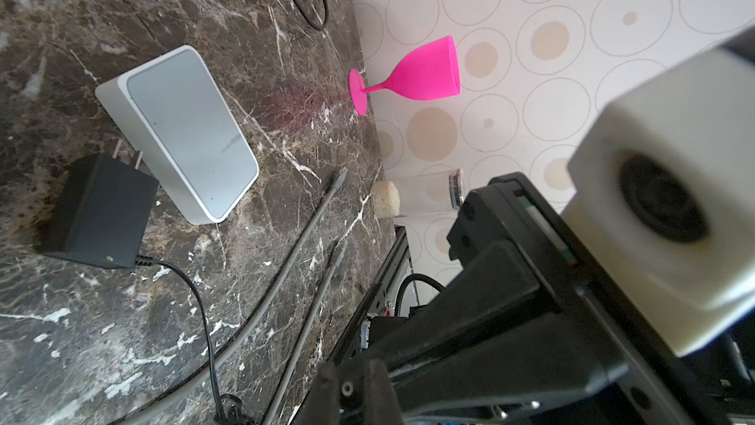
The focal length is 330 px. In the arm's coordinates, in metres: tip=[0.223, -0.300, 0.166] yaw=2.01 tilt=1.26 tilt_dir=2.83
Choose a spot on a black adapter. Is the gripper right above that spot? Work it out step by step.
Black adapter: pixel (104, 205)
Where the gripper would land: (47, 352)
Offset right in the picture ≈ -0.002 m
Offset up in the picture ≈ 0.065 m
Picture right, in the arm's axes = (cos(yaw), sin(yaw)) = (cos(2.01), sin(2.01)) = (-0.425, 0.905)
Picture up, in the arm's axes = (-sin(yaw), cos(yaw)) = (-0.905, -0.425)
Move = offset right × picture right + offset up × picture up = -0.002 × (-0.425, 0.905) + 0.065 × (-0.905, -0.425) = (-0.058, -0.029) m
New position = tip + move = (0.223, -0.300) + (-0.058, -0.029) = (0.165, -0.329) m
Length of the move = √((-0.058)² + (-0.029)²) = 0.065 m
Lined up (within 0.02 m)? 0.065 ≥ 0.02, so no
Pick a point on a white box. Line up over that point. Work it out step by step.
White box: pixel (163, 101)
Where the gripper would land: (47, 352)
Offset right in the picture ≈ 0.019 m
Offset up in the picture ≈ 0.132 m
Picture right, in the arm's axes = (cos(yaw), sin(yaw)) = (cos(2.01), sin(2.01)) = (-0.425, 0.905)
Picture up, in the arm's axes = (-sin(yaw), cos(yaw)) = (-0.905, -0.425)
Move = offset right × picture right + offset up × picture up = 0.019 × (-0.425, 0.905) + 0.132 × (-0.905, -0.425) = (-0.128, -0.039) m
New position = tip + move = (0.223, -0.300) + (-0.128, -0.039) = (0.095, -0.339) m
Length of the move = √((-0.128)² + (-0.039)²) = 0.134 m
Lined up already (within 0.02 m)? 0.134 ≥ 0.02, so no
